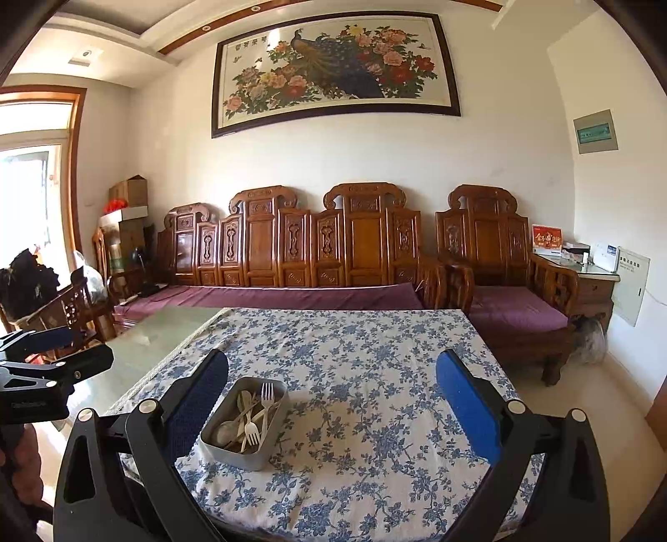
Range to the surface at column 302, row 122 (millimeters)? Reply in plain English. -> Seen from the camera, the surface at column 302, row 122 lies at a depth of 1510 mm.
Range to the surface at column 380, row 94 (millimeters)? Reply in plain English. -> Seen from the camera, the surface at column 380, row 94 lies at a depth of 1353 mm.
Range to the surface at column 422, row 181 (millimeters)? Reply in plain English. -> Seen from the camera, the surface at column 422, row 181 lies at a depth of 1500 mm.
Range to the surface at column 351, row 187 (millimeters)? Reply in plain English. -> Seen from the camera, the surface at column 351, row 187 lies at a depth of 1555 mm.
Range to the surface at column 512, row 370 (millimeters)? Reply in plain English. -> Seen from the camera, the surface at column 512, row 370 lies at a depth of 987 mm.
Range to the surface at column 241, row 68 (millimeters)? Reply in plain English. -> Seen from the camera, the surface at column 241, row 68 lies at a depth of 1399 mm.
